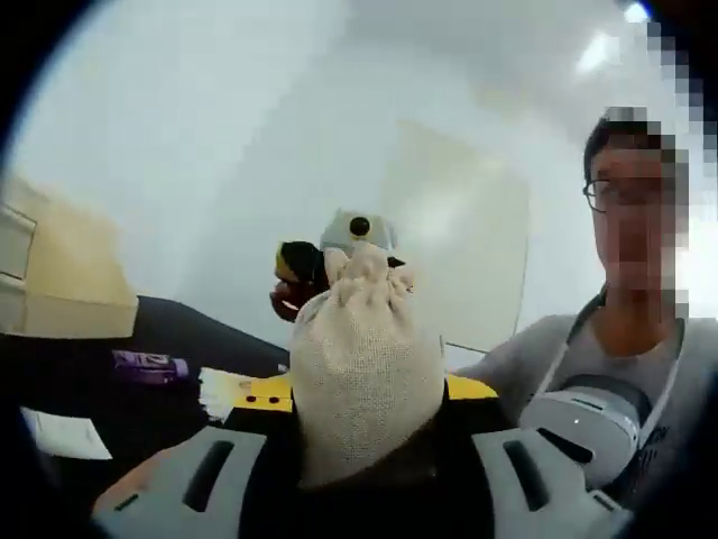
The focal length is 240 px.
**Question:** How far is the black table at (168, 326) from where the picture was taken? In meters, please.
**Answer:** 0.357

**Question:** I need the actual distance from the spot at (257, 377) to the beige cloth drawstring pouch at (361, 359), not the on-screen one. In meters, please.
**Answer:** 0.342

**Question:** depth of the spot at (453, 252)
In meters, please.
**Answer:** 0.708

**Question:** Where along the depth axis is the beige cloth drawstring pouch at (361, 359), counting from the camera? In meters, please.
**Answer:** 0.078

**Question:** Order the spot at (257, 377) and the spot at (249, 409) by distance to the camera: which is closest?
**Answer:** spot at (249, 409)

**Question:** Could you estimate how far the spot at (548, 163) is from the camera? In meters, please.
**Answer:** 0.844

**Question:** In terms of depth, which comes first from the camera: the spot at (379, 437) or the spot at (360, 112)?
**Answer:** spot at (379, 437)

